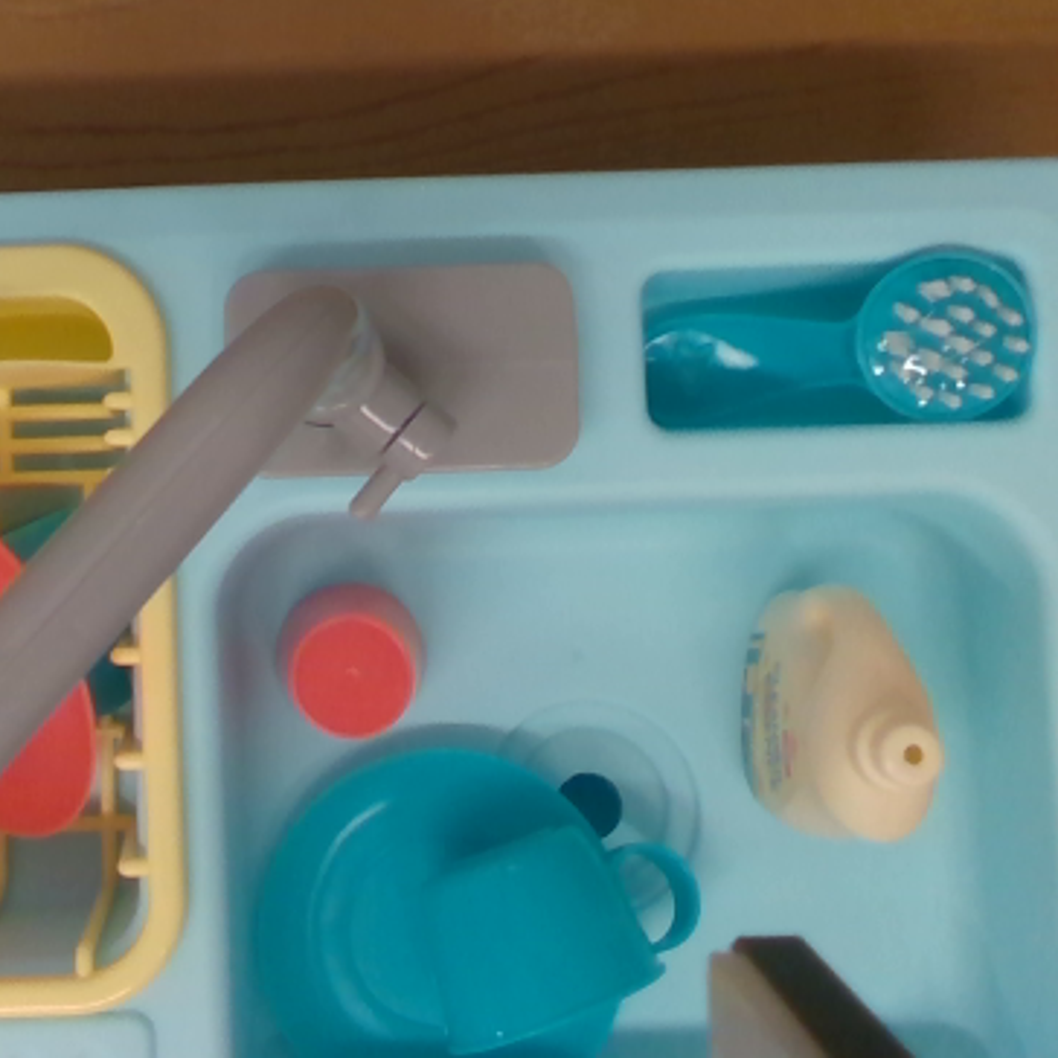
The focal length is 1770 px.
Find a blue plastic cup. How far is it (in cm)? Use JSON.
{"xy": [542, 925], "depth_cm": 43.3}
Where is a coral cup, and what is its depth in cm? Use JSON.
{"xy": [356, 661], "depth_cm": 43.3}
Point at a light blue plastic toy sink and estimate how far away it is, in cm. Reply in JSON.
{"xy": [1050, 623], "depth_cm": 42.8}
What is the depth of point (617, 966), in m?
0.43
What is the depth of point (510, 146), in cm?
53.1
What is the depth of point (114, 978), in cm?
41.4
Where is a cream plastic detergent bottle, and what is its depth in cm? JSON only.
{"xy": [838, 710], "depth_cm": 40.7}
